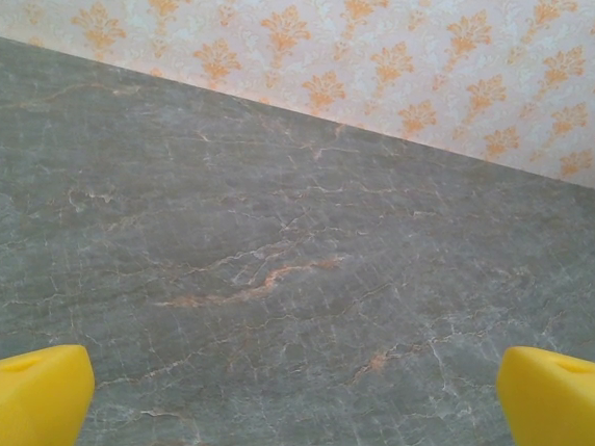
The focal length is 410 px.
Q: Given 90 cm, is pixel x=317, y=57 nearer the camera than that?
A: Yes
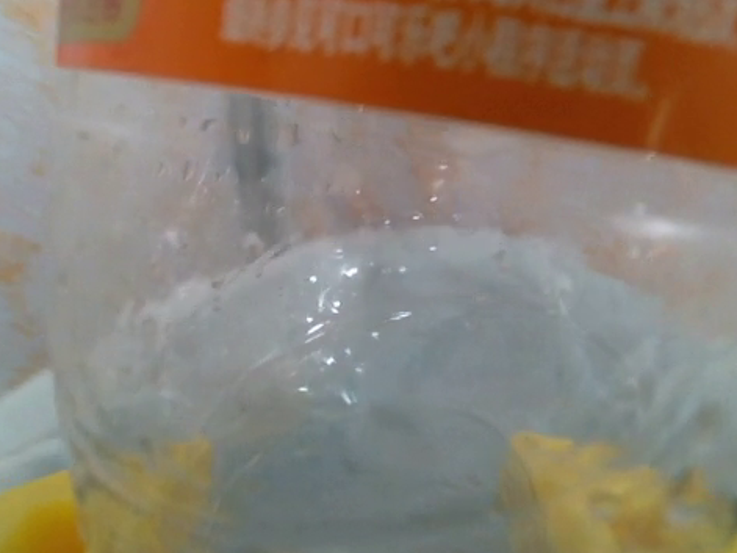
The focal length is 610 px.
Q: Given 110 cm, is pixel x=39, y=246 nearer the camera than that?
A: Yes
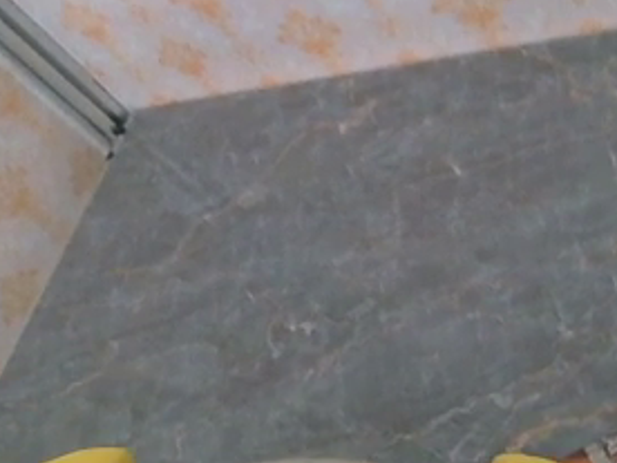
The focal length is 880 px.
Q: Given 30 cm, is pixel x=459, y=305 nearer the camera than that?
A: No
